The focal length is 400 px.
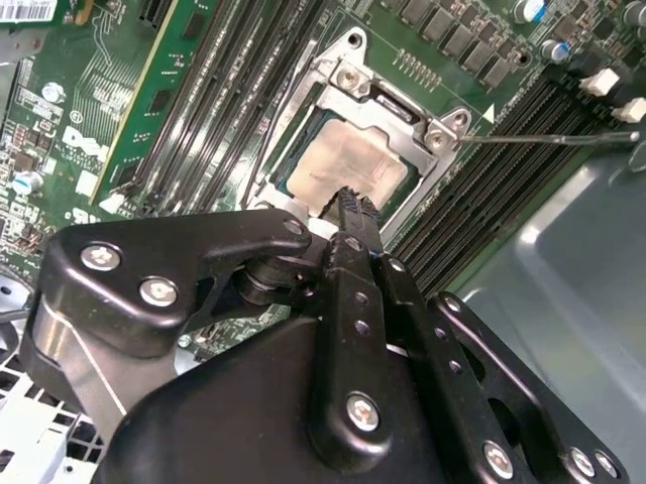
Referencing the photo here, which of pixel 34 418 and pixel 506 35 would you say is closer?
pixel 506 35

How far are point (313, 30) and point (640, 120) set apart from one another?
0.143 m

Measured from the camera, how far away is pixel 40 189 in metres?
0.183

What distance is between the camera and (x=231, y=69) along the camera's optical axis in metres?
0.158

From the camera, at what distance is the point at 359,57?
157 mm

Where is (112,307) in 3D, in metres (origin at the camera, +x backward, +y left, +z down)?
(-0.063, 0.033, 0.011)

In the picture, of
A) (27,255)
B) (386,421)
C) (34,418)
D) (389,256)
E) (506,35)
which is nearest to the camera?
(386,421)

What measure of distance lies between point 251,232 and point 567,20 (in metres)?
0.149

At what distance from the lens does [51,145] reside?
0.569ft

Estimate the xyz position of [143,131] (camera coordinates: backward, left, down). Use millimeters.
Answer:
(-153, 68, -42)

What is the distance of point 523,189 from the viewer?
7.43 inches

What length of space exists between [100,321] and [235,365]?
0.076 ft

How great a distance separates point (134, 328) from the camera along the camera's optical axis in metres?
0.064

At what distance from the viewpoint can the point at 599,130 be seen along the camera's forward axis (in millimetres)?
173

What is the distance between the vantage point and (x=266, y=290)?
10.7 cm

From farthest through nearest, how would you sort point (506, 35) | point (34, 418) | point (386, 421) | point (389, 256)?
point (34, 418) > point (506, 35) > point (389, 256) > point (386, 421)

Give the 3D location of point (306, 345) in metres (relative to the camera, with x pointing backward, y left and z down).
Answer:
(-0.079, 0.003, 0.021)

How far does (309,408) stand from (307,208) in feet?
0.413

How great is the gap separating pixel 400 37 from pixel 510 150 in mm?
70

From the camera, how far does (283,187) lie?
18.0 centimetres

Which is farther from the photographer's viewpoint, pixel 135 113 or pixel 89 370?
pixel 135 113

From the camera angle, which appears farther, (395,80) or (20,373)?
(20,373)

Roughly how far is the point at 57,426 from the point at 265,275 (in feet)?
0.674
